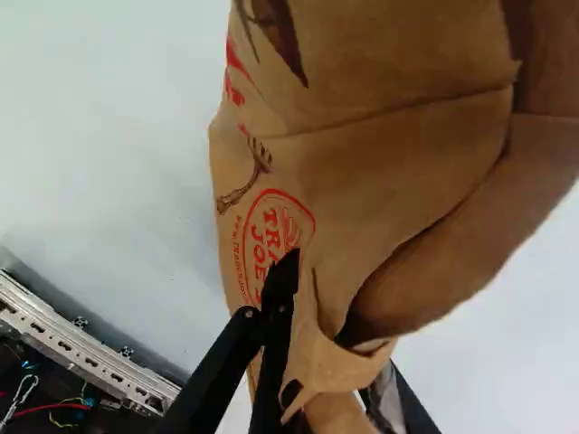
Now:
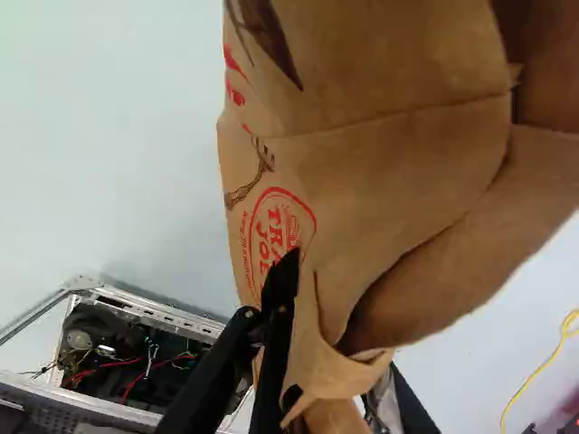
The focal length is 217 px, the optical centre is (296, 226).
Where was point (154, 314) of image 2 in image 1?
[45, 333]
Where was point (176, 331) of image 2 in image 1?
[70, 368]
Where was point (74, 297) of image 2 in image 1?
out of view
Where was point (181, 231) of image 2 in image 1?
[128, 226]
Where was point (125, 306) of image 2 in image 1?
[5, 308]
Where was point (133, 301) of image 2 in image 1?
[20, 305]
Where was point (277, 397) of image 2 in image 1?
on the gripper
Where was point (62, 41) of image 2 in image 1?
out of view
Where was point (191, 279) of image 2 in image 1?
[122, 294]
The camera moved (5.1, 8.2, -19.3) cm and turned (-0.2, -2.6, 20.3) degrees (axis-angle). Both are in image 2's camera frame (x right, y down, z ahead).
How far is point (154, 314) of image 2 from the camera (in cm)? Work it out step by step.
In image 1: (45, 333)
Lens distortion: too large to triangulate
Depth by eye ≈ 55.3 cm
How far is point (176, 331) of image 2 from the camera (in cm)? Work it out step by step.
In image 1: (70, 368)
Lens distortion: too large to triangulate
Depth by eye ≈ 56.0 cm
